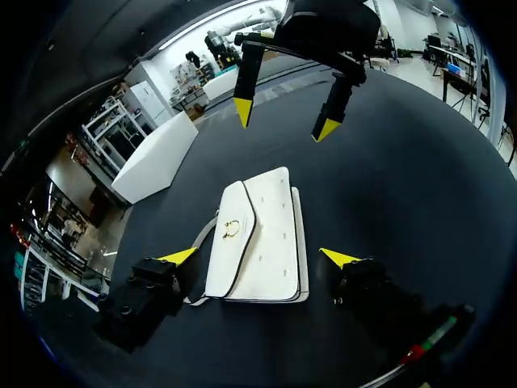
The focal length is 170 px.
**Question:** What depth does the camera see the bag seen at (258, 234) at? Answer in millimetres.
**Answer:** Maybe 221 millimetres.

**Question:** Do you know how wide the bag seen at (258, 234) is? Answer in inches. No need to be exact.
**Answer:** About 5 inches.

